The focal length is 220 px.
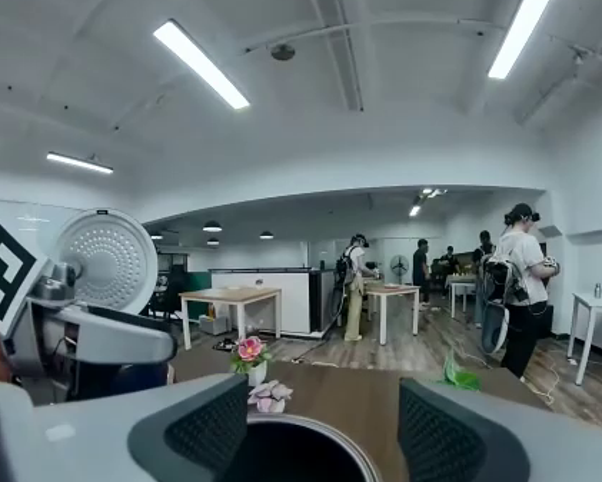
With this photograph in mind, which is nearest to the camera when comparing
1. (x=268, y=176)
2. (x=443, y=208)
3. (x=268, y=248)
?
(x=268, y=176)

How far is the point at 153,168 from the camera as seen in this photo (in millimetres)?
4355

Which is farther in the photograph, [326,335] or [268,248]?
[268,248]

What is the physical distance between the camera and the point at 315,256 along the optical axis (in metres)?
5.482

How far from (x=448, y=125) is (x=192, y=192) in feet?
14.034

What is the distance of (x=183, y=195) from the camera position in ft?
12.936

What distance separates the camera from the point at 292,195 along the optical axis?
313.1 cm

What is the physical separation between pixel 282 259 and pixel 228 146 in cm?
291.7

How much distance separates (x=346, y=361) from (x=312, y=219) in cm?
399.8

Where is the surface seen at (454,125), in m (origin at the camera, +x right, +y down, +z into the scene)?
(2.024, -1.657, 2.404)

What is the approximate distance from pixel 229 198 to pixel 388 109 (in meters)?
2.758

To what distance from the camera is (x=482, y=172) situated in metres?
2.221

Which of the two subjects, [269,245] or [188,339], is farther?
[269,245]

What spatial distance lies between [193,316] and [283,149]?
3.114 metres

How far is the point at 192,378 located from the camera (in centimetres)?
54.7

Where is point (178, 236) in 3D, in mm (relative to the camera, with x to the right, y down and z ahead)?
(-3499, -189, 5811)

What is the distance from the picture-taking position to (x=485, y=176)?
2202mm

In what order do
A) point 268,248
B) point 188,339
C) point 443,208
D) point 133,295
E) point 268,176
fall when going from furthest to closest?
point 268,248 → point 443,208 → point 268,176 → point 188,339 → point 133,295

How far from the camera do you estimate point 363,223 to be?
16.938 ft

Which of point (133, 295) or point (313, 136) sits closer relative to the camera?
point (133, 295)

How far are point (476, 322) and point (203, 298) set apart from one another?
4035mm

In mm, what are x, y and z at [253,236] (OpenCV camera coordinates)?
(-1282, -128, 5861)

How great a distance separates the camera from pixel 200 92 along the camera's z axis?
277.2 centimetres
